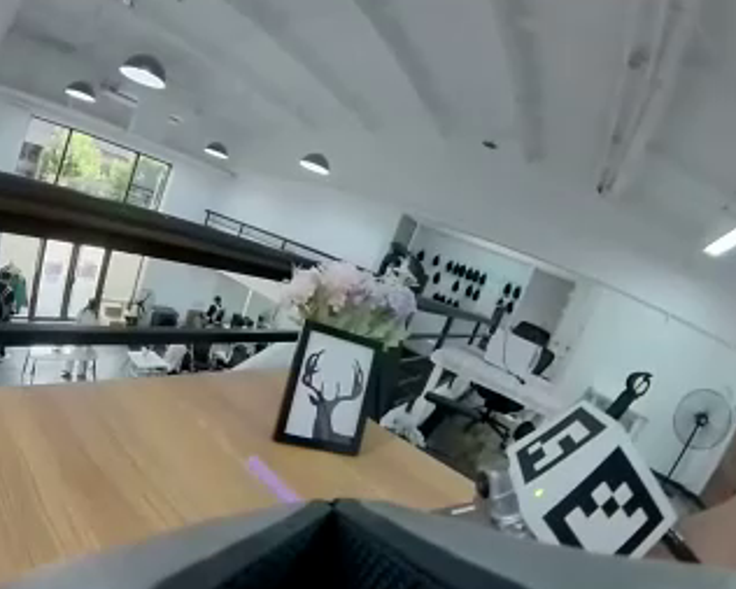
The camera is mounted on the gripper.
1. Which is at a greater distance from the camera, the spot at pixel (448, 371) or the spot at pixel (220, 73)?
the spot at pixel (220, 73)
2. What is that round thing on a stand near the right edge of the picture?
It's a standing fan.
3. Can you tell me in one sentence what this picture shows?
A tilted view of a bright, high-ceilinged workspace, with a framed deer picture and pale flowers on a table in front, a black-and-white patterned marker block to the right, and desks and chairs in the background.
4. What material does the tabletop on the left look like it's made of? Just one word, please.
Wood
